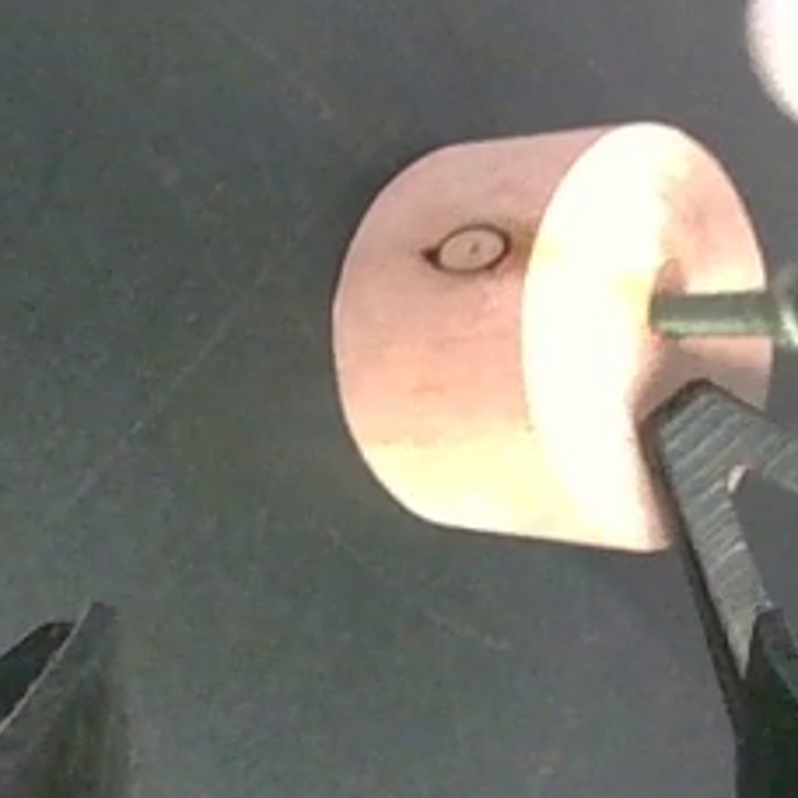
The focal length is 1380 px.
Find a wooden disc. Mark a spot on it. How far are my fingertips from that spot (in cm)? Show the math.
Where the fingertips would meet: pixel (439, 698), depth ≈ 9.6 cm
Wooden disc: pixel (502, 362), depth ≈ 24.3 cm
Forward = object depth - fingertip depth = 24.3 - 9.6 = 14.7 cm
Right of the fingertips ≈ 1.2 cm
Down from the fingertips ≈ -0.9 cm
Total distance = sqrt(forward^2 + right^2 + down^2) = sqrt(14.7^2 + 1.2^2 + (-0.9)^2) = 14.8 cm
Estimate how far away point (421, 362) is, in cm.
25.8
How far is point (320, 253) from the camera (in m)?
0.268
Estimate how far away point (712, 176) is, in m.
0.282
